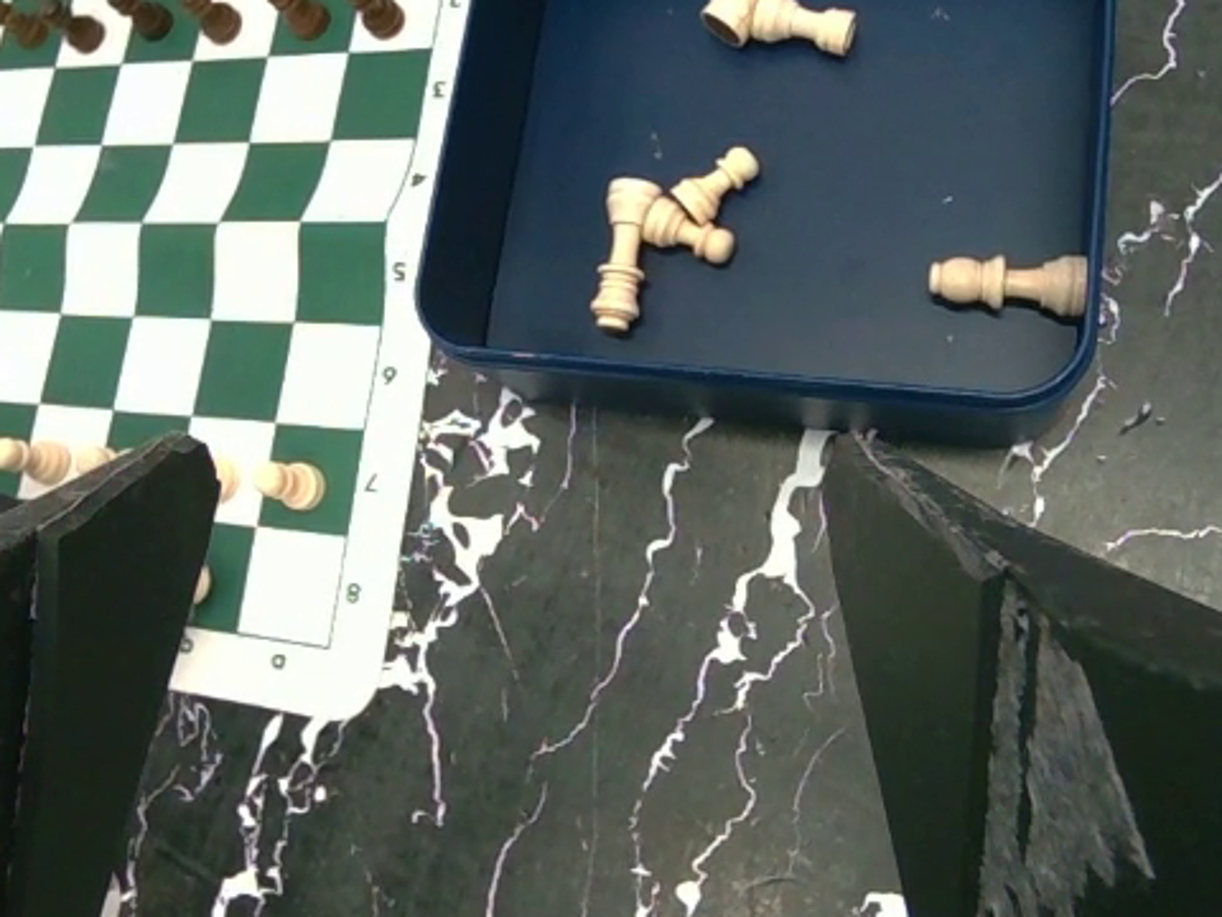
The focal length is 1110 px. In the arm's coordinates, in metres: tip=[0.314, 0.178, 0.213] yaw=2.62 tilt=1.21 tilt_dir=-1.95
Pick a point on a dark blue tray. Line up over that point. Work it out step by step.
Dark blue tray: at (930, 138)
Going straight down, the gripper lands at: (769, 583)
Offset right in the picture: about 0.059 m
Offset up in the picture: about 0.133 m
Picture right, in the arm's axes = (cos(yaw), sin(yaw)) = (cos(2.62), sin(2.62)) = (-0.867, 0.498)
Picture up, in the arm's axes = (-sin(yaw), cos(yaw)) = (-0.498, -0.867)
Move = offset right * picture right + offset up * picture up = 0.059 * (-0.867, 0.498) + 0.133 * (-0.498, -0.867) = (-0.117, -0.086) m
Target = tip + move = (0.314, 0.178) + (-0.117, -0.086) = (0.197, 0.092) m
Distance to move = sqrt((-0.117)^2 + (-0.086)^2) = 0.145 m
Lined up to begin with (within 0.02 m)? 0.145 >= 0.02, so no
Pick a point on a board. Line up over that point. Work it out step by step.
Board: at (105, 235)
Going straight down, the gripper lands at: (769, 583)
Offset right in the picture: about -0.254 m
Offset up in the picture: about 0.145 m
Picture right, in the arm's axes = (cos(yaw), sin(yaw)) = (cos(2.62), sin(2.62)) = (-0.867, 0.498)
Picture up, in the arm's axes = (-sin(yaw), cos(yaw)) = (-0.498, -0.867)
Move = offset right * picture right + offset up * picture up = -0.254 * (-0.867, 0.498) + 0.145 * (-0.498, -0.867) = (0.148, -0.252) m
Target = tip + move = (0.314, 0.178) + (0.148, -0.252) = (0.462, -0.074) m
Distance to move = sqrt(0.148^2 + (-0.252)^2) = 0.292 m
Lined up to begin with (within 0.02 m)? 0.292 >= 0.02, so no
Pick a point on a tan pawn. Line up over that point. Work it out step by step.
Tan pawn: at (968, 281)
Going straight down, the gripper lands at: (769, 583)
Offset right in the picture: about 0.066 m
Offset up in the picture: about 0.080 m
Picture right, in the arm's axes = (cos(yaw), sin(yaw)) = (cos(2.62), sin(2.62)) = (-0.867, 0.498)
Picture up, in the arm's axes = (-sin(yaw), cos(yaw)) = (-0.498, -0.867)
Move = offset right * picture right + offset up * picture up = 0.066 * (-0.867, 0.498) + 0.080 * (-0.498, -0.867) = (-0.097, -0.036) m
Target = tip + move = (0.314, 0.178) + (-0.097, -0.036) = (0.217, 0.142) m
Distance to move = sqrt((-0.097)^2 + (-0.036)^2) = 0.103 m
Lined up to begin with (within 0.02 m)? 0.103 >= 0.02, so no
